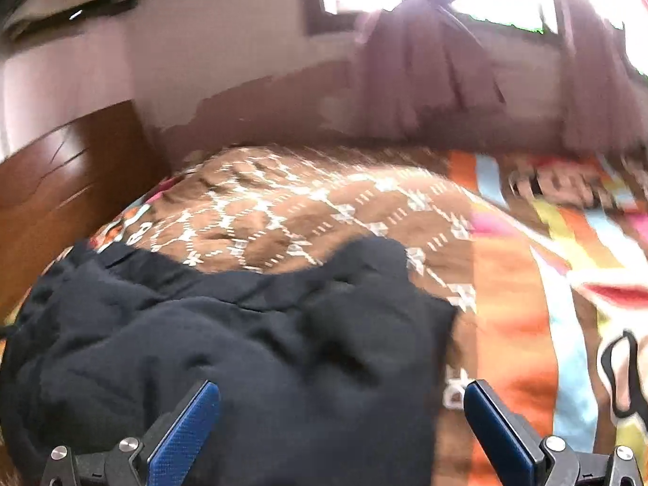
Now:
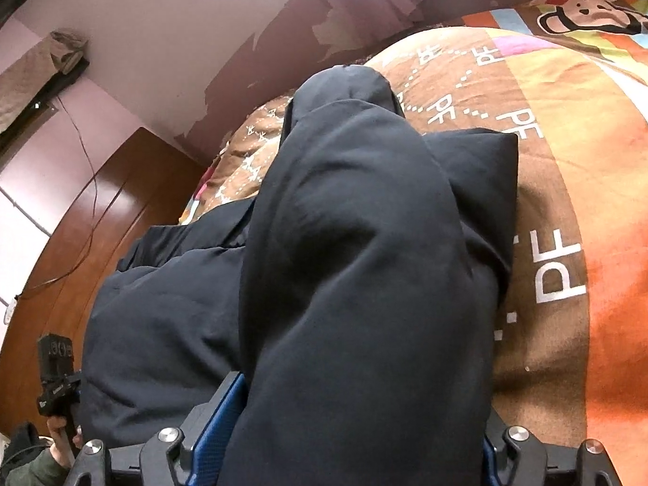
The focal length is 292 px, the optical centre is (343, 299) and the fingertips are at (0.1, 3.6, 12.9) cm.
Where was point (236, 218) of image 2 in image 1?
[248, 286]
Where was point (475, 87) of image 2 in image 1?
[443, 255]
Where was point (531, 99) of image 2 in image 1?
[476, 278]
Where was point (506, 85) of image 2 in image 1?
[464, 261]
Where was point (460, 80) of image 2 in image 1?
[433, 240]
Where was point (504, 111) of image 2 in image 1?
[455, 282]
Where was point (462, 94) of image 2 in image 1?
[430, 255]
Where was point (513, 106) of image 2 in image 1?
[463, 279]
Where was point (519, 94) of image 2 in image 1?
[471, 271]
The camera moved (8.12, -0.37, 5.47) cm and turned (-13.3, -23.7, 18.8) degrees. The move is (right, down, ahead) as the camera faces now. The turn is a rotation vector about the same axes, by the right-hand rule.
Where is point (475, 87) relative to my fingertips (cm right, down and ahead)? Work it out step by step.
Match in image 1: (443, 255)
Lens distortion: too large to triangulate
Depth by eye: about 15.5 cm
Right of the camera: about 9.8 cm
Down from the camera: about -15.6 cm
Offset = (right, down, depth) - fingertips = (9.8, -15.6, 15.5) - (0.1, 3.6, 12.9) = (9.7, -19.2, 2.6) cm
Would closing now pinch that exact spot? no
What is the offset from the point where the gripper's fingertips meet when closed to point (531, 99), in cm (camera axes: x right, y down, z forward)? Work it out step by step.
Match in image 1: (476, 278)
Lens distortion: too large to triangulate
Depth by eye: about 12.0 cm
Right of the camera: about 11.7 cm
Down from the camera: about -12.5 cm
Offset = (right, down, depth) - fingertips = (11.7, -12.5, 12.0) - (0.1, 3.6, 12.9) = (11.6, -16.1, -0.9) cm
Would closing now pinch that exact spot? no
